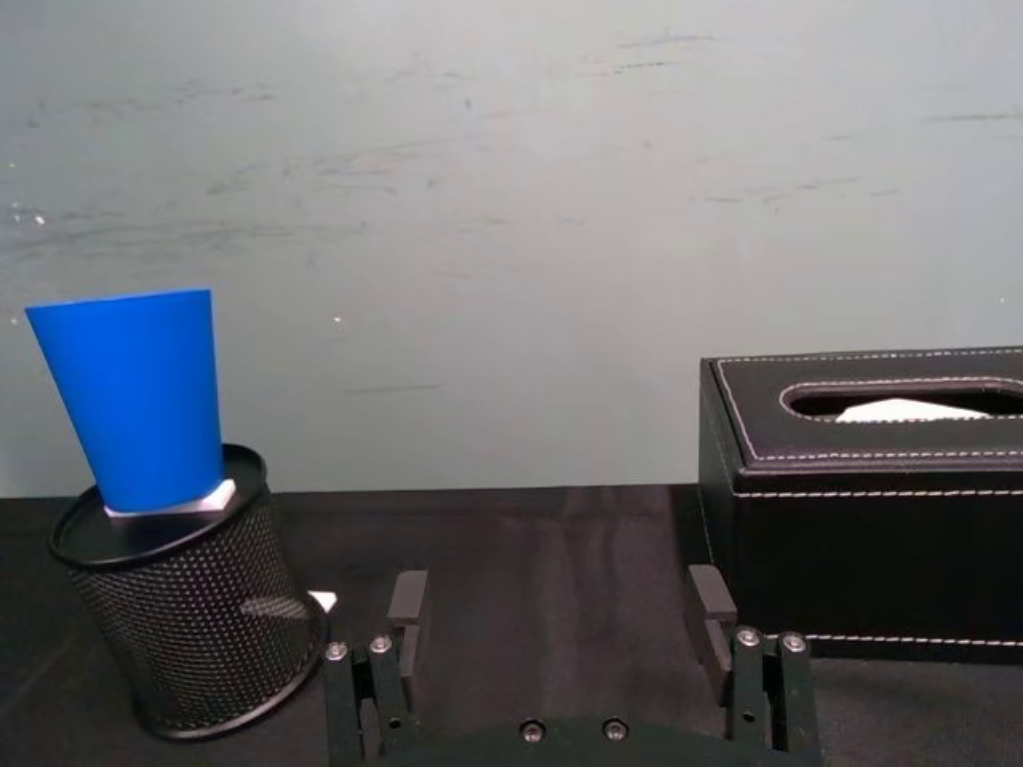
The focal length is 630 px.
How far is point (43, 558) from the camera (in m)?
0.406
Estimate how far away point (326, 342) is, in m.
0.728
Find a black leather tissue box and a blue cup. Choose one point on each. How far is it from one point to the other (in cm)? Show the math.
Black leather tissue box: at (873, 494), depth ≈ 24.0 cm
Blue cup: at (136, 401), depth ≈ 22.6 cm
Offset across the image ≈ 27.7 cm
Depth offset = 24.0 − 22.6 = 1.4 cm
Distance = √(offset across the image² + depth offset²) = √(27.7² + 1.4²) = 27.7 cm
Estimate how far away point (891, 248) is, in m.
0.627
